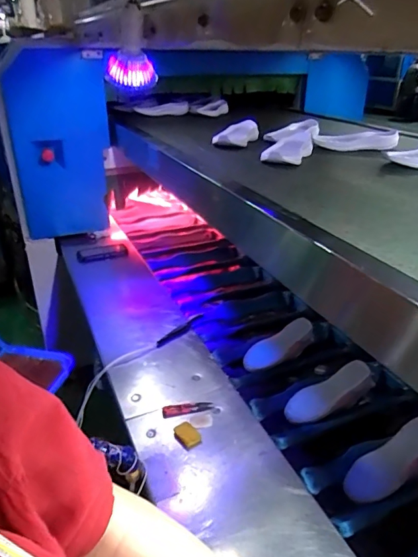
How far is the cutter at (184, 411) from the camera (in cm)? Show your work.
Edge pixels: (162, 413), (212, 404)
Real span across the view ≈ 10.4 cm
Span in the image = √((212 - 162)² + (413 - 404)²) = 51 px
Focal length ≈ 440 px
Distance = focal length × real span / span in the image = 440 × 10.4 / 51 = 89.7 cm
